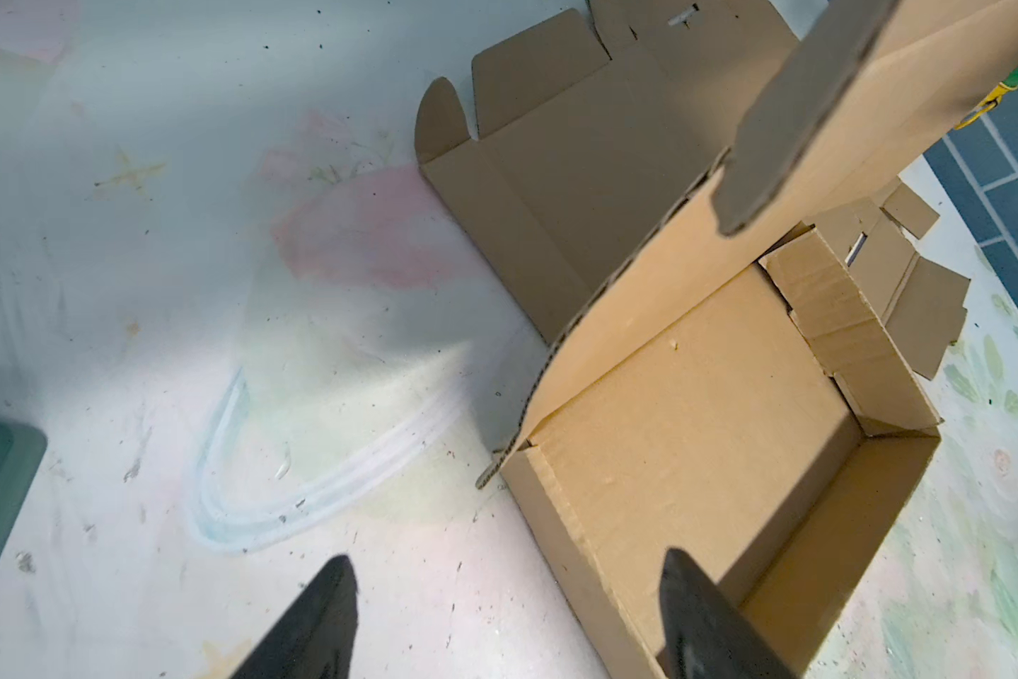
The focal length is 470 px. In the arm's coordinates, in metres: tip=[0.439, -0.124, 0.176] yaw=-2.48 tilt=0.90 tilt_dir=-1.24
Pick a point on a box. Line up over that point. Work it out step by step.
Box: pixel (728, 427)
Spot straight below the gripper: (371, 528)
Error right in the image ≈ 0.242 m
Error up in the image ≈ 0.054 m
Image right, in the arm's axes = (cos(yaw), sin(yaw)) = (cos(-2.48), sin(-2.48)) = (-0.789, -0.614)
Image up, in the arm's axes = (-sin(yaw), cos(yaw)) = (0.614, -0.789)
Move = error right × image right + error up × image up = 0.242 × (-0.789, -0.614) + 0.054 × (0.614, -0.789) = (-0.158, -0.191) m
Goal = tip + move = (0.439, -0.124) + (-0.158, -0.191) = (0.281, -0.315) m
Length of the move = √((-0.158)² + (-0.191)²) = 0.248 m
Already lined up (within 0.02 m)? 0.248 ≥ 0.02, so no
